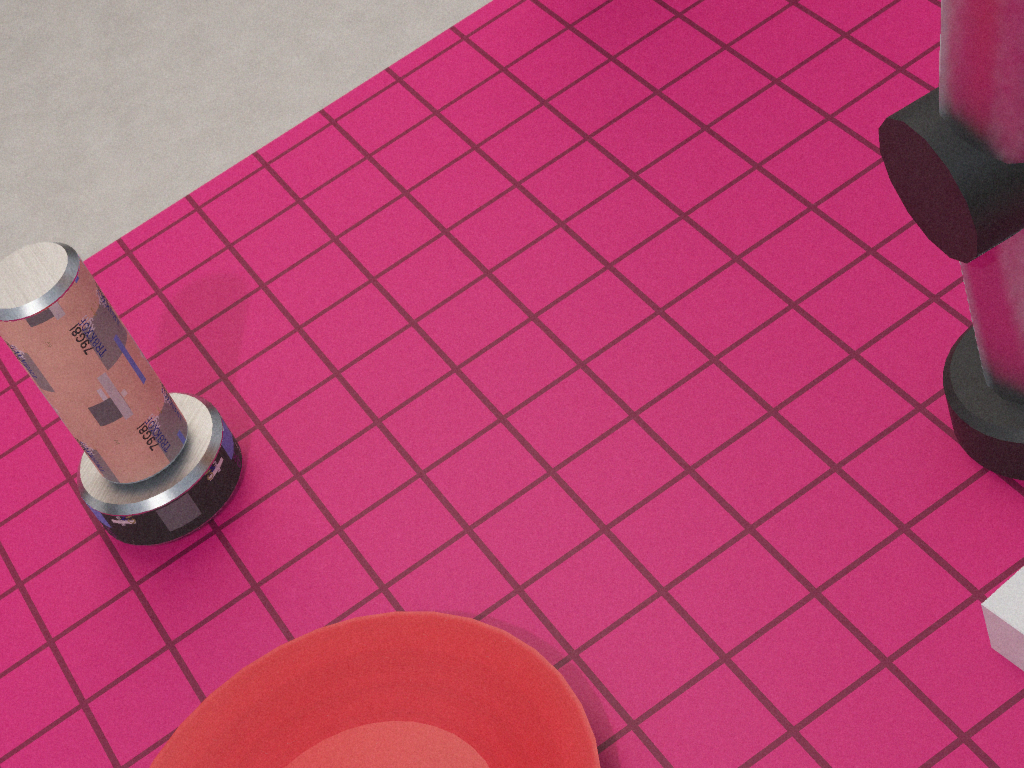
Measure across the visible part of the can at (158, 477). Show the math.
Actual span ≈ 8.3 cm
Edge pixels: (98, 519), (229, 429)
Apparent span = sqrt((229 - 98)^2 + (519 - 429)^2) = 159 px
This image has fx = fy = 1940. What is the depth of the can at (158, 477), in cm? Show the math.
Distance = focal length * actual span / apparent span = 1940 * 8.3 / 159 = 101.3 cm
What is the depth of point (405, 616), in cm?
91.7
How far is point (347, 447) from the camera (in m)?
1.039
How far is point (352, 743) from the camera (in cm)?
90.0
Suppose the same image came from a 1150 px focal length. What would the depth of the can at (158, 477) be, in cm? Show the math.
Distance = focal length * actual span / apparent span = 1150 * 8.3 / 159 = 60.0 cm
